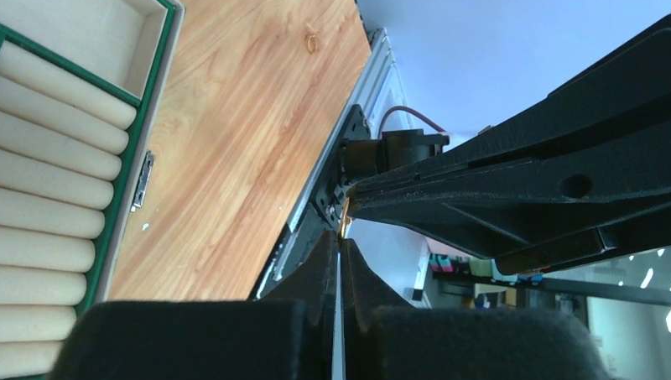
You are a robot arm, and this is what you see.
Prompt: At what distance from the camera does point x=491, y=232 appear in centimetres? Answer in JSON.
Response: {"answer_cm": 16.7}

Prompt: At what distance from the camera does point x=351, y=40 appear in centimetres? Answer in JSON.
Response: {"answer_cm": 57.1}

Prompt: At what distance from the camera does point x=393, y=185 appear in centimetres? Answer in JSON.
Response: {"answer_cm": 14.2}

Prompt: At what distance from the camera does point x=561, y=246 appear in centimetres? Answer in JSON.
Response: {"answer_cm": 14.7}

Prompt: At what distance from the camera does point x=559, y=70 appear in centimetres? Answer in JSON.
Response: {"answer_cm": 64.7}

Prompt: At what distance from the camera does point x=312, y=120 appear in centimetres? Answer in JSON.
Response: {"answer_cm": 47.3}

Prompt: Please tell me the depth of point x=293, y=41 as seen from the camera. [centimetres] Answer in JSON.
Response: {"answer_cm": 43.6}

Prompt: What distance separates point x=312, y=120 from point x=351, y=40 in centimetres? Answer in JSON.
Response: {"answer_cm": 18.3}

